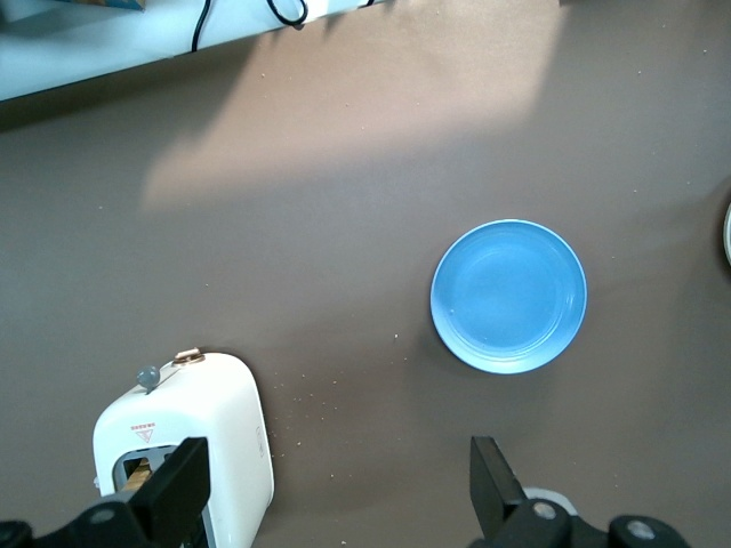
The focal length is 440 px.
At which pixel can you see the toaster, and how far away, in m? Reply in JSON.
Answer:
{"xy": [218, 424], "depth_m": 0.449}

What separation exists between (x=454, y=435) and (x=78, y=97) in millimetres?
661

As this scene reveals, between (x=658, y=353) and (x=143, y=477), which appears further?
(x=658, y=353)

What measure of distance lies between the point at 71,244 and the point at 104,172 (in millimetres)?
105

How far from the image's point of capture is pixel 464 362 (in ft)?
1.940

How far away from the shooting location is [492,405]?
0.597 m

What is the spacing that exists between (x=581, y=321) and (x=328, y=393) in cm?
34.2

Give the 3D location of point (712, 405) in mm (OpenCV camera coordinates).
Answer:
(468, 174, 599)

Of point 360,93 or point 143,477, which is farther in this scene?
point 360,93

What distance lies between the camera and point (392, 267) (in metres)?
0.580

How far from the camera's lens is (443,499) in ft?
2.001

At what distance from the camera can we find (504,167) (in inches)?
22.40

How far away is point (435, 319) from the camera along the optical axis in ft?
1.844

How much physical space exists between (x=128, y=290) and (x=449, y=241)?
42.7 centimetres

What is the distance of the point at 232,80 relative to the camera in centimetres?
55.8

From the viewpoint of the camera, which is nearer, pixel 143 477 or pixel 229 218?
pixel 143 477

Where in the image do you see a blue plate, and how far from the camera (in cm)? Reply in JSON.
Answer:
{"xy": [508, 297], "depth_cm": 57.7}

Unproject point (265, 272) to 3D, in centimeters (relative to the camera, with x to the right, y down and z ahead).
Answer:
(-13.6, -0.9, 58.0)

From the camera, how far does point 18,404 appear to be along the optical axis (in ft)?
1.952
